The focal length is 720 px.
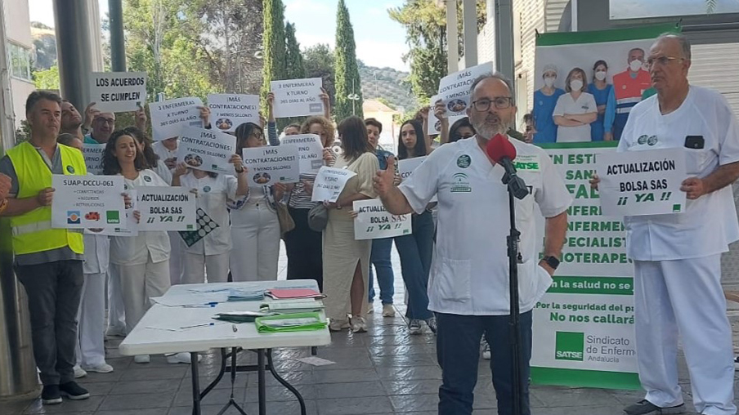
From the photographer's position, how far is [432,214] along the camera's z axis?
22.1ft

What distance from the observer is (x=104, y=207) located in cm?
498

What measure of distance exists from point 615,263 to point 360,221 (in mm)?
2259

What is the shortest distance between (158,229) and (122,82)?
5.98ft

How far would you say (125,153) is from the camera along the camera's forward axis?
5.71 m

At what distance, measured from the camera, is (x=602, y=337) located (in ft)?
15.7

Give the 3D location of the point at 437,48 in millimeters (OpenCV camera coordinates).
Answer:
(3517, -8193, 36938)

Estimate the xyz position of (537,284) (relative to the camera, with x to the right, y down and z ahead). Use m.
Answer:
(0.79, 0.36, 3.37)

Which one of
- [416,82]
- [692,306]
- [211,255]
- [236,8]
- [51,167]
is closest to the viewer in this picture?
[692,306]

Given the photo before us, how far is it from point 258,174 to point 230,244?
26.3 inches

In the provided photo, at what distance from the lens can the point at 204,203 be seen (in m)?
6.05

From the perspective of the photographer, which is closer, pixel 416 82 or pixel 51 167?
pixel 51 167

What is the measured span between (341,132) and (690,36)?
305cm

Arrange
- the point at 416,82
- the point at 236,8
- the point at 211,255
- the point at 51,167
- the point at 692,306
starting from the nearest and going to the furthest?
the point at 692,306 < the point at 51,167 < the point at 211,255 < the point at 416,82 < the point at 236,8

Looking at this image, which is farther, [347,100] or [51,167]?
[347,100]

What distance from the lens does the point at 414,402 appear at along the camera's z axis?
4781 mm

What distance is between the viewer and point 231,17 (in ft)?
151

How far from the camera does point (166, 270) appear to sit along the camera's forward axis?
19.5 feet

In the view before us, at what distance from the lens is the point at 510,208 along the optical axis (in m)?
2.80

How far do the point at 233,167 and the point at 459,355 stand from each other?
3243mm

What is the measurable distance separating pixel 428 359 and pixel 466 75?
7.85 feet

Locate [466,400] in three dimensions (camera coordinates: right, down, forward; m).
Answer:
(0.44, 0.88, 3.26)

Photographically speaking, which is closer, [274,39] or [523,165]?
[523,165]
